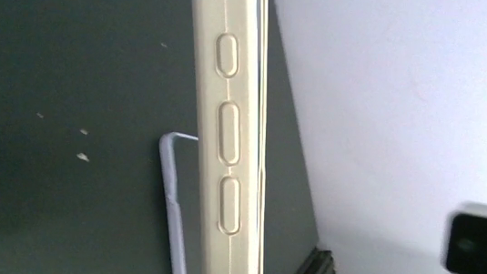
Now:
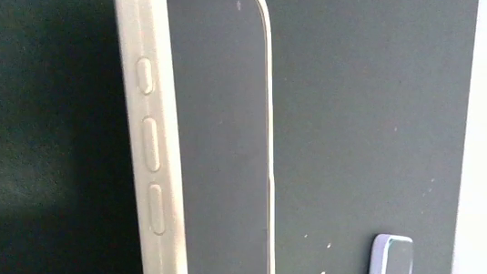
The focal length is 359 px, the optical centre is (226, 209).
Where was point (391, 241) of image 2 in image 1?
[176, 138]
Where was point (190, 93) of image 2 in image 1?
out of view
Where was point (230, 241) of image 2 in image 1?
out of view
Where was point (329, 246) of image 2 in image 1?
[84, 132]
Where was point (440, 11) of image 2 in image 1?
out of view
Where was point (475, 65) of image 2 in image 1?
[285, 15]
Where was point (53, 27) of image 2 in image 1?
out of view
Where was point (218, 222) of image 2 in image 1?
out of view
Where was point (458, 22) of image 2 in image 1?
out of view
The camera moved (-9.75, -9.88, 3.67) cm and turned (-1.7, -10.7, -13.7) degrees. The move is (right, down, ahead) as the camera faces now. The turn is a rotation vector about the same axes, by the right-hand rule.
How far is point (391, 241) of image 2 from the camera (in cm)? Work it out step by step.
In image 1: (176, 138)
Lens distortion: small
Without the rotation = (176, 138) rotated by (1.7, 10.7, 13.7) degrees = (262, 125)
Parallax in x = 262 − 391 = -129 px
Pixels from centre = 262 − 226 = 36 px
Depth = (focal length × move right − pixels from centre × move ahead) / parallax = (359 × (-9.75) − 36 × 3.67) / (-129) = (-3500.25 − 132.12) / (-129) = -3632.37 / (-129) = 28.2 cm
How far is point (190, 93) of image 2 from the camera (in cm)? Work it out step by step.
In image 1: out of view, so can't triangulate
Depth ≈ 11.1 cm
